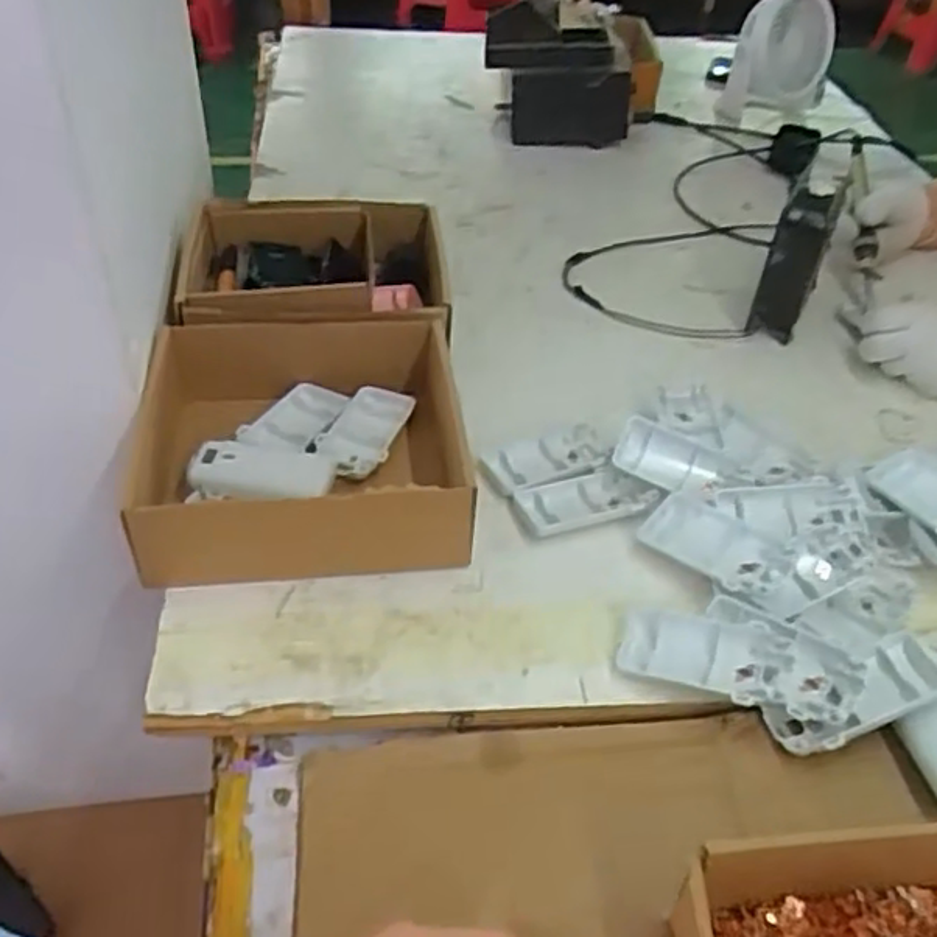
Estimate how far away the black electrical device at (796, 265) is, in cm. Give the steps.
Opposite edges: (816, 194), (768, 335)
Actual span ≈ 13.1 cm
Span in the image = √((816 − 768)² + (335 − 194)²) = 149 px
Focal length ≈ 900 px
Depth = focal length × actual span / span in the image = 900 × 13.1 / 149 = 79.1 cm
